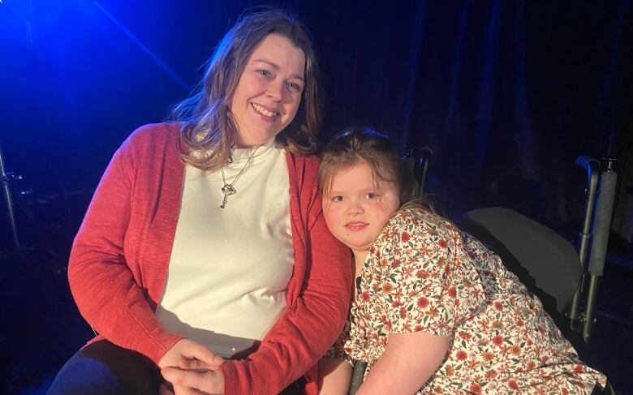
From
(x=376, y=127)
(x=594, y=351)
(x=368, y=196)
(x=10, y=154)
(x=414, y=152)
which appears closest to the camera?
(x=368, y=196)

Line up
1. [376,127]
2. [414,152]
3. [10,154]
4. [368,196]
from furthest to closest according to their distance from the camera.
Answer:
[10,154] > [376,127] > [414,152] > [368,196]

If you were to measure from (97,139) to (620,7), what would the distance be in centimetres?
315

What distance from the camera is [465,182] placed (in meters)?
2.18

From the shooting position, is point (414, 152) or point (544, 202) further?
point (544, 202)

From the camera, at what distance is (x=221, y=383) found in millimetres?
857

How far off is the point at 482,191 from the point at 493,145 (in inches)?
9.5

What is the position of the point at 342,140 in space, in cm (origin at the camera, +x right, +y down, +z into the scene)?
(7, -16, 115)

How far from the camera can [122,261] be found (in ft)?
3.28

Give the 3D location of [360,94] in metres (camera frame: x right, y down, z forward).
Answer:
(0.25, -0.57, 2.33)

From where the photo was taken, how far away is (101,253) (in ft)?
3.17

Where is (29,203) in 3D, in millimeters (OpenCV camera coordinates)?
(-1831, 36, 2666)

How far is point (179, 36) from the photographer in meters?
2.81

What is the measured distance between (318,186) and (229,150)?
0.27 metres

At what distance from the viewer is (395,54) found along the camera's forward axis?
2.16m

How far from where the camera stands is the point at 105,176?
1.03 m

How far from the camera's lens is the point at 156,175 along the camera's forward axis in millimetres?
1035

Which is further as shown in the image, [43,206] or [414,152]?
[43,206]

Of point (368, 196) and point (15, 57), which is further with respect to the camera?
point (15, 57)

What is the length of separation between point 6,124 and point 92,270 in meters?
2.49

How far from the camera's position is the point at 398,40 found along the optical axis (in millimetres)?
2131

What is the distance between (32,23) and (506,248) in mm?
3027

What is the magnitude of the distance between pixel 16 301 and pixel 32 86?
1.49 meters
